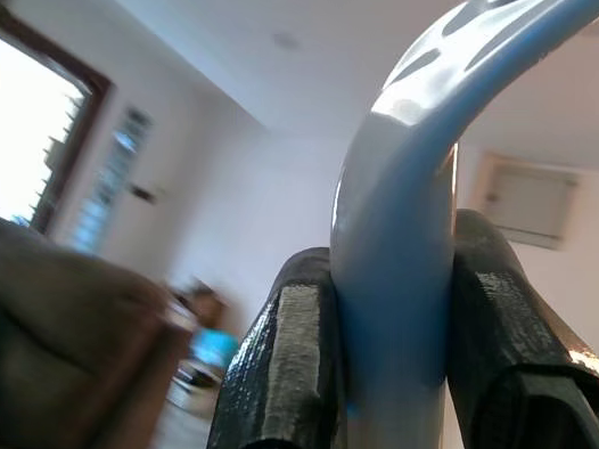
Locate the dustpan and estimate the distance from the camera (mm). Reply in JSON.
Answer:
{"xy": [426, 188], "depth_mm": 66}

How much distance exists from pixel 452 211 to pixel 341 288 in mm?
22

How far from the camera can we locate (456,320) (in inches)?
2.73

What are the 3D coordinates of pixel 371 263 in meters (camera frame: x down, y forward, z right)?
(0.006, 0.071, 0.011)

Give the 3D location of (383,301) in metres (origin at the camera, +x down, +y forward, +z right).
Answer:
(0.012, 0.073, 0.013)

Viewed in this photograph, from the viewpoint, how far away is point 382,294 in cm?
7.2

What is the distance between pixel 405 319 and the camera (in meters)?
0.074

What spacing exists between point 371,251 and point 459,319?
0.016 m

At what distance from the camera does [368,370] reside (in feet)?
0.269

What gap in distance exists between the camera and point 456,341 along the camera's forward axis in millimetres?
68

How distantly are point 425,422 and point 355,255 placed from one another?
0.131 ft

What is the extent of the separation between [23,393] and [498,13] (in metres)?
1.036

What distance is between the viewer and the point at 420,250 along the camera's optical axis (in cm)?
6.9

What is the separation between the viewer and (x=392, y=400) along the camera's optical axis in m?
0.084

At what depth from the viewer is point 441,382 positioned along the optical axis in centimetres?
8.3
